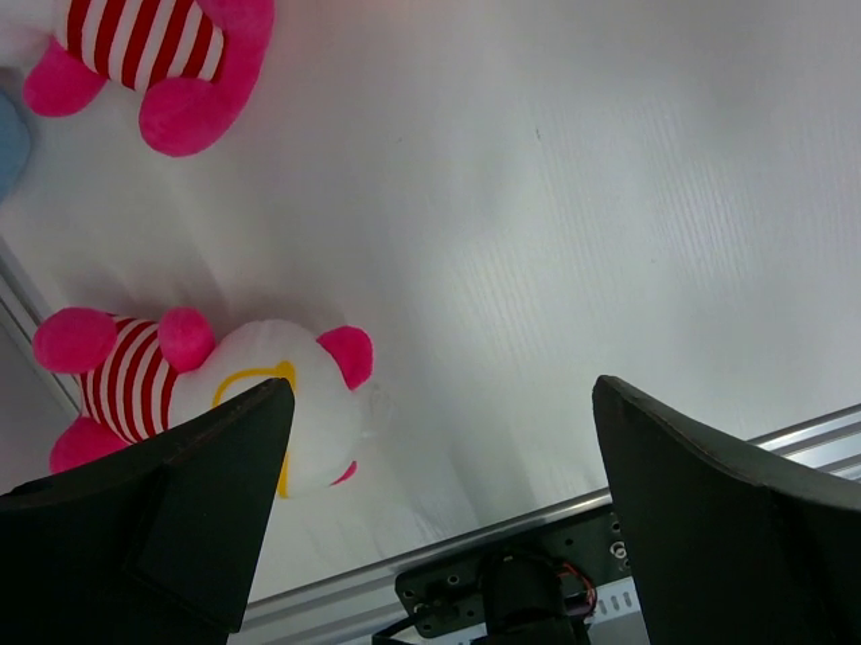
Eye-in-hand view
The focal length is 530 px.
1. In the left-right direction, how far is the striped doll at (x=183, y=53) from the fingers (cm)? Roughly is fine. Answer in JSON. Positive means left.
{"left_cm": 13}
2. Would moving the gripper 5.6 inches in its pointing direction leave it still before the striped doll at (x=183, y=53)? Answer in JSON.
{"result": true}
